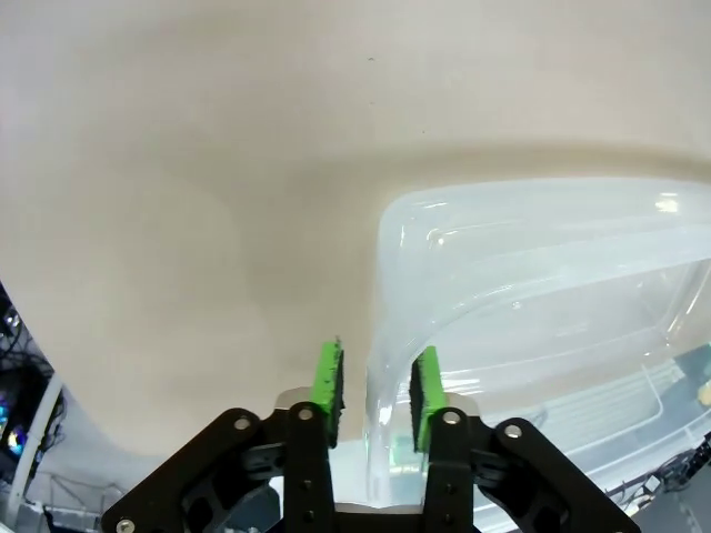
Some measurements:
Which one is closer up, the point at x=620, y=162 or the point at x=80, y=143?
The point at x=80, y=143.

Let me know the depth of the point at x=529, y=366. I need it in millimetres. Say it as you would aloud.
Two hundred seventy-two millimetres.

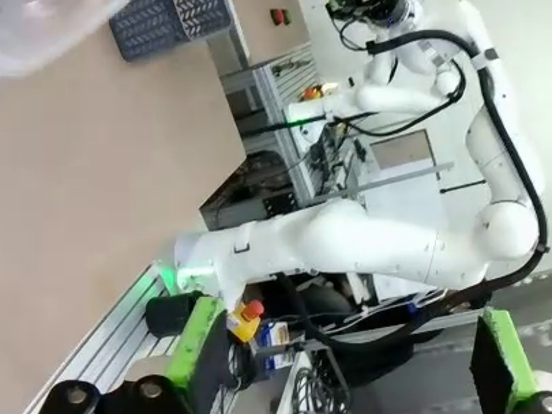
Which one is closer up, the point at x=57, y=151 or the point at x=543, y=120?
The point at x=57, y=151.

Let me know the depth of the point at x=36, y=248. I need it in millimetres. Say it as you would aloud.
Five hundred twenty-seven millimetres.

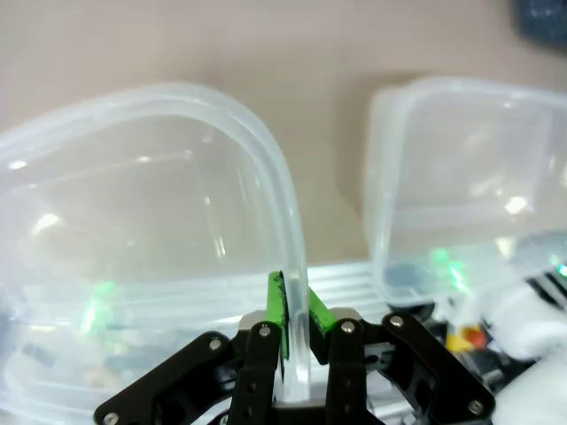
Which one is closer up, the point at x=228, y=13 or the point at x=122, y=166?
The point at x=228, y=13.

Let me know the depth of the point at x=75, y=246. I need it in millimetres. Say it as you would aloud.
Three hundred twenty-three millimetres.

